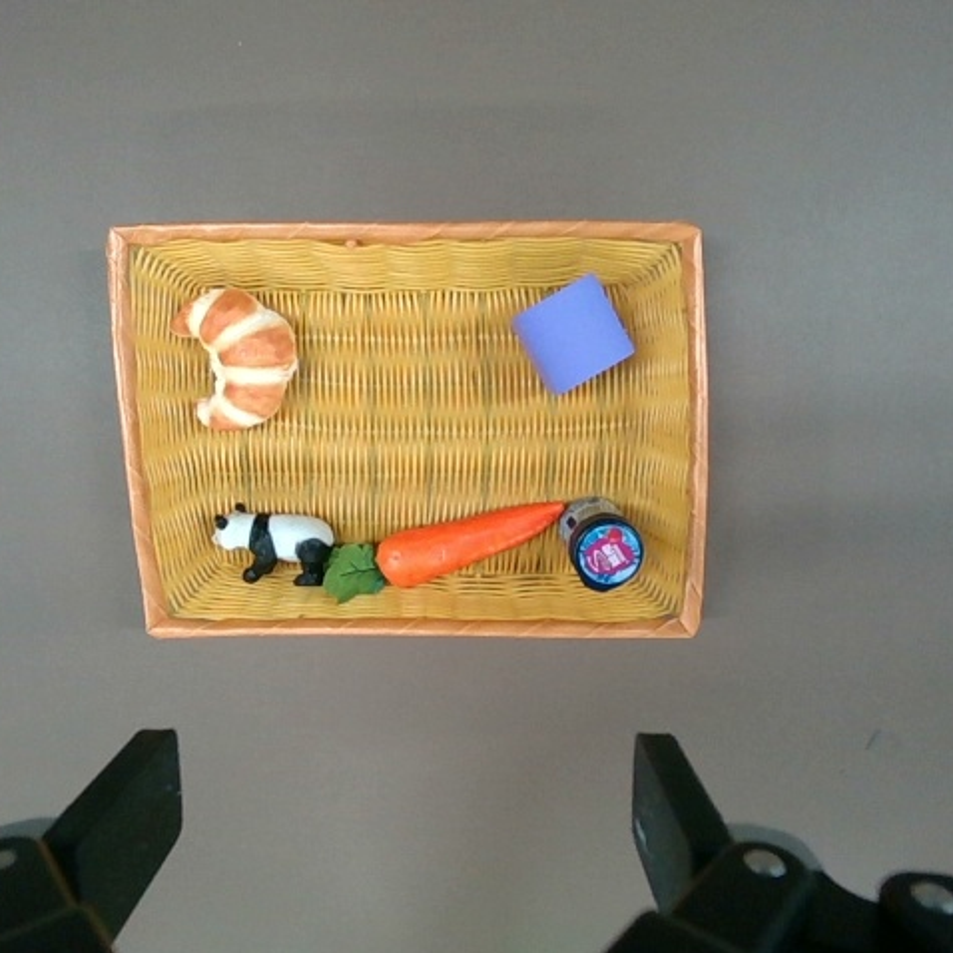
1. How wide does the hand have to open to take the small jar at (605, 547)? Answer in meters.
roughly 0.04 m
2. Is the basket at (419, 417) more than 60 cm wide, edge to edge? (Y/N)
N
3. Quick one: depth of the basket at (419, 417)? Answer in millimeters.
roughly 583 mm
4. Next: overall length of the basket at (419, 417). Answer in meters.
roughly 0.40 m
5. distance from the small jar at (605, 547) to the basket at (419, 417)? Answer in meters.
roughly 0.17 m
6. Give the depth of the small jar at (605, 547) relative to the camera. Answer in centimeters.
roughly 51 cm
